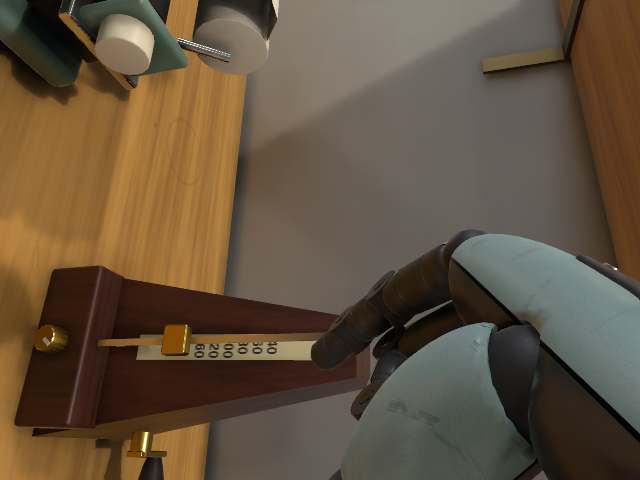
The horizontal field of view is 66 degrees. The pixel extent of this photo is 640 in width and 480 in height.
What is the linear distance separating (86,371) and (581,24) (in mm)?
576

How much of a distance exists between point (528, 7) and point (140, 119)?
51.5 centimetres

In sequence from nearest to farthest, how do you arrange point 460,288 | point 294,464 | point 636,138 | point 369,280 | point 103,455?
point 460,288 < point 103,455 < point 636,138 < point 294,464 < point 369,280

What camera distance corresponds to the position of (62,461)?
325 mm

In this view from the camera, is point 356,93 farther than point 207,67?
Yes

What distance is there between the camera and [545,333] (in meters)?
0.071

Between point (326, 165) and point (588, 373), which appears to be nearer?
point (588, 373)

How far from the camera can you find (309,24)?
2.392ft

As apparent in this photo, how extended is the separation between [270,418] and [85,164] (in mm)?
315

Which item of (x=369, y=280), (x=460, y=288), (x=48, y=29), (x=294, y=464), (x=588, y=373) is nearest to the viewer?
(x=588, y=373)

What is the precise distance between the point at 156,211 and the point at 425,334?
36.8cm

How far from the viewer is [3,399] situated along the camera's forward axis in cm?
28.6

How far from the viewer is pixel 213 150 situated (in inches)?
22.83

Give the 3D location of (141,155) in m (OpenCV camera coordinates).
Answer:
(-0.160, -0.076, 0.438)

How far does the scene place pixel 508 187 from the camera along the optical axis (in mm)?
549

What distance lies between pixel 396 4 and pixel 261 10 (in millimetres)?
463

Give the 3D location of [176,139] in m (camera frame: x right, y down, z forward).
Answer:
(-0.147, -0.103, 0.499)

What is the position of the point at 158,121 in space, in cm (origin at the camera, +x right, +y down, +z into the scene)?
(-15.5, -11.4, 47.0)

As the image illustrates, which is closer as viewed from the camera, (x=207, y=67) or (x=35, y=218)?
(x=35, y=218)

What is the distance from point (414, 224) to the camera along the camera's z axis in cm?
56.1

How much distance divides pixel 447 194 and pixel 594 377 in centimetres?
52.2

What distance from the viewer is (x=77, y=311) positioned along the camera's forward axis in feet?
1.011

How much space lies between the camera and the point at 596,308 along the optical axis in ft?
0.227
